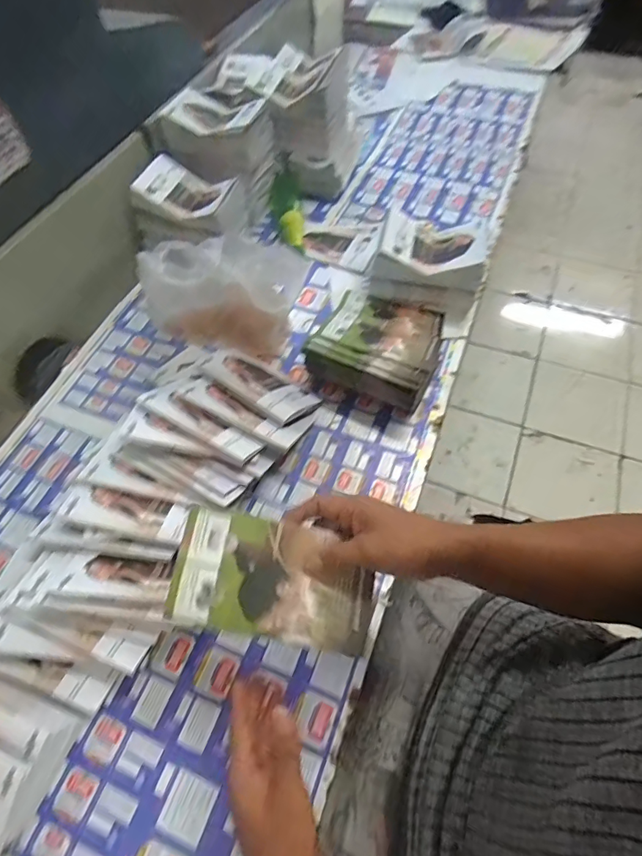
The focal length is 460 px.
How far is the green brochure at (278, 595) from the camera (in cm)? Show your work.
Endpoints: (174, 565), (373, 599)
Physical size ≈ 17.9 cm
Size in the image = √((373 - 174)² + (599 - 565)²) = 202 px
Depth = focal length × physical size / size in the image = 460 × 17.9 / 202 = 40.8 cm
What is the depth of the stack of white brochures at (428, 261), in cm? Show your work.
Endpoints: (376, 247), (484, 273)
Physical size ≈ 18.7 cm
Size in the image = √((484 - 376)² + (273 - 247)²) = 111 px
Depth = focal length × physical size / size in the image = 460 × 18.7 / 111 = 77.5 cm
